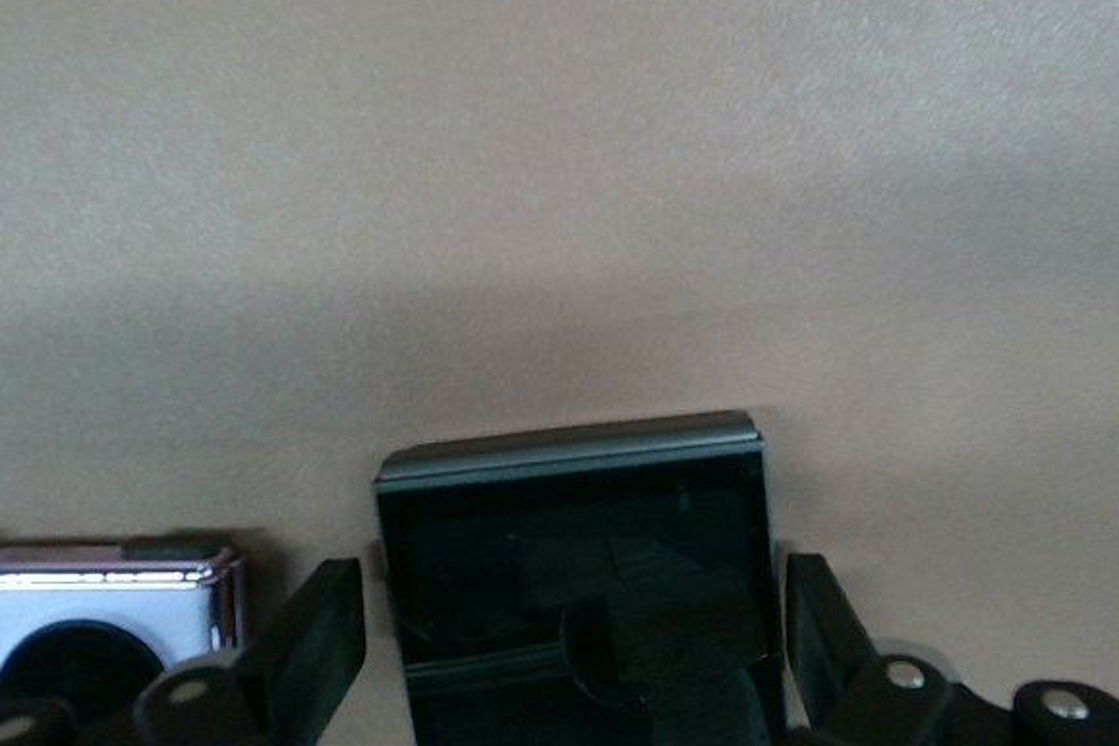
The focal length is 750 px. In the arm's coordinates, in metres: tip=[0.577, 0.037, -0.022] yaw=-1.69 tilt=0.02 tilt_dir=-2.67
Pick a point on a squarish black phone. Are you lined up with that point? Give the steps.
Squarish black phone: at (573, 563)
Going straight down, the gripper lands at: (577, 573)
Offset right in the image ≈ 0.001 m
Offset up in the image ≈ 0.014 m
Image right, in the arm's axes = (cos(yaw), sin(yaw)) = (cos(-1.69), sin(-1.69)) = (-0.119, -0.993)
Image up, in the arm's axes = (-sin(yaw), cos(yaw)) = (0.993, -0.119)
Move = offset right × image right + offset up × image up = 0.001 × (-0.119, -0.993) + 0.014 × (0.993, -0.119) = (0.014, -0.003) m
Target = tip + move = (0.577, 0.037) + (0.014, -0.003) = (0.591, 0.034) m
Distance to move = √(0.014² + (-0.003)²) = 0.014 m
Lined up (within 0.02 m)? 0.014 < 0.02, so yes
